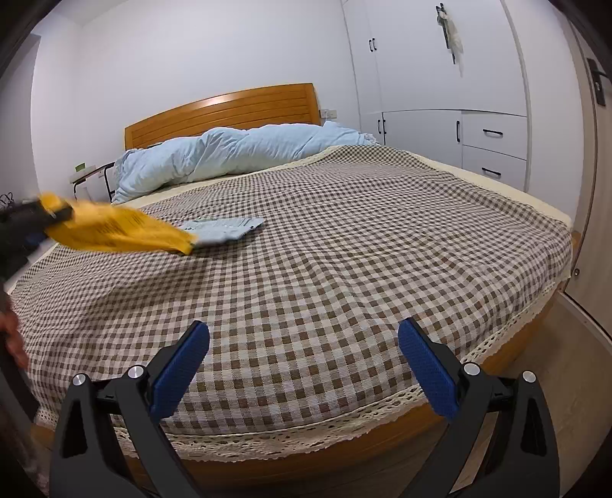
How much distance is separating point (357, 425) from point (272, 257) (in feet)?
0.628

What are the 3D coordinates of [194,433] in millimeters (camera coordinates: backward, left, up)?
(-113, 75, -122)

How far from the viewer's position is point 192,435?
11.3 centimetres

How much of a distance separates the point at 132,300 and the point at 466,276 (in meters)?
0.344

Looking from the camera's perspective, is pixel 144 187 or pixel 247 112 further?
pixel 247 112

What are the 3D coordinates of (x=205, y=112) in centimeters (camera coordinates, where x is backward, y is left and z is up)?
(-158.6, 82.9, 118.1)

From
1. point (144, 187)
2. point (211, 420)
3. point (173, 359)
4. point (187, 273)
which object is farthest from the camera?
point (144, 187)

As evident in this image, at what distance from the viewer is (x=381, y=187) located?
0.470 metres

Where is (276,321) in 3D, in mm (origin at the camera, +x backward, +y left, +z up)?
(-173, 21, -51)

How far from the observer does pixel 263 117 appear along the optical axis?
172.9cm

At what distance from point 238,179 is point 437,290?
731 mm

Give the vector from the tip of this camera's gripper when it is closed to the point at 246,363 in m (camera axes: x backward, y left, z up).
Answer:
(-0.012, 0.039, -0.036)

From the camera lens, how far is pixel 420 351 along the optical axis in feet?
0.284

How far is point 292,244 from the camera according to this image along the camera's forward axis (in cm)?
29.1

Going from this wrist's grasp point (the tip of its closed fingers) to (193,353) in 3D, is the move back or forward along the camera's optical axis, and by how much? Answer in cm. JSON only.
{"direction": "back", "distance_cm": 4.0}

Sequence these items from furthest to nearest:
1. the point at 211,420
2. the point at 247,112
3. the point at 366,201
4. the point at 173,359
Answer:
the point at 247,112
the point at 366,201
the point at 211,420
the point at 173,359

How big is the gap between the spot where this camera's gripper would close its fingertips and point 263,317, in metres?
0.060

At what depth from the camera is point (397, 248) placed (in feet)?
0.835

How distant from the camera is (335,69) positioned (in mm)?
1703

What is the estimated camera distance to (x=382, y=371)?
0.457 feet

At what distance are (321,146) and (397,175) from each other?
0.425 m

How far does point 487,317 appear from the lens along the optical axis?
0.503ft

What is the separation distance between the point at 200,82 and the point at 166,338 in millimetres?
2183

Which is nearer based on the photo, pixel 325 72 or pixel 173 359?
pixel 173 359

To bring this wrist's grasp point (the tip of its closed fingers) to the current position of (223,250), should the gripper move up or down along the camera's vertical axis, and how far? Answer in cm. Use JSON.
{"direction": "up", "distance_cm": 4.1}

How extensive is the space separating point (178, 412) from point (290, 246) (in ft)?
0.714
